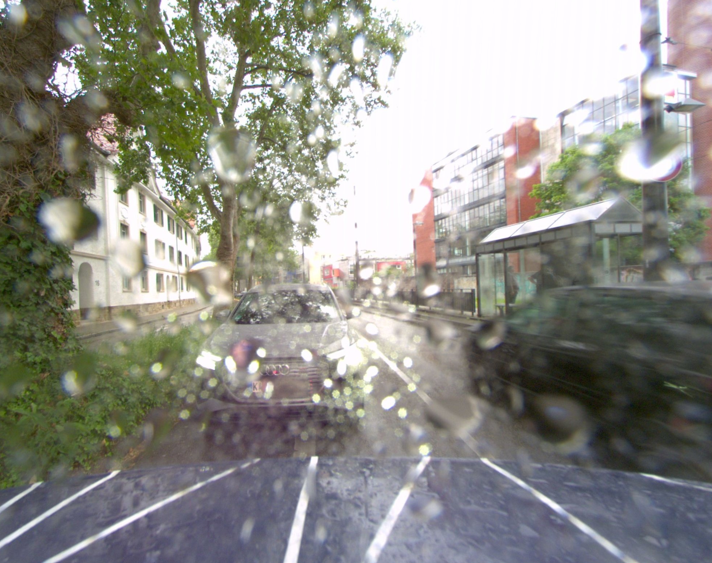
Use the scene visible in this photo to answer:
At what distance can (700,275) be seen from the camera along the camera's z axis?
1456 cm

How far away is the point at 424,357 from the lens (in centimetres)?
769

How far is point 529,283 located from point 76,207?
1067 centimetres

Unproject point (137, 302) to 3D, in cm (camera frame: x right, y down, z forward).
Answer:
(-1576, 154, 2177)

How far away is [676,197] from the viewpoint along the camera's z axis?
2559 centimetres

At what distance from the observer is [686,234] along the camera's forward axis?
2513cm

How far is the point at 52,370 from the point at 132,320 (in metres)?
19.8

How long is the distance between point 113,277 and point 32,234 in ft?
65.0

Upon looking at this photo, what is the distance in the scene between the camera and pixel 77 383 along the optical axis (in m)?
3.03

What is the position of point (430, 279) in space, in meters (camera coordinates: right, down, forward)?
(7.43, -0.20, 36.06)

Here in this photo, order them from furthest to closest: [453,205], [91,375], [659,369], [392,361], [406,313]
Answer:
[453,205] > [406,313] > [392,361] > [91,375] > [659,369]

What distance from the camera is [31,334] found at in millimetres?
2732

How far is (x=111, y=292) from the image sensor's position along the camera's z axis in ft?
60.1

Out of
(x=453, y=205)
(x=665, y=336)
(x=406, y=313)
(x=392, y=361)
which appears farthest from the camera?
(x=453, y=205)

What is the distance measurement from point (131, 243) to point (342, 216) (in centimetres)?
1518

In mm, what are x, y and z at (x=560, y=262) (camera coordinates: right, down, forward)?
(5067, -458, 9175)

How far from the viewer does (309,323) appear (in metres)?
5.22

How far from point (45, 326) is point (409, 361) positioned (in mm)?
6223

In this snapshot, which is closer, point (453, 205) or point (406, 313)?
point (406, 313)

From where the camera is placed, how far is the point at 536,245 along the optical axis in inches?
391

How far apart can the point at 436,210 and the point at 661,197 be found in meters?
25.4

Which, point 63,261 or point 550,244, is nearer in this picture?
point 63,261

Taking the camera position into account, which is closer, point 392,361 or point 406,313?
point 392,361
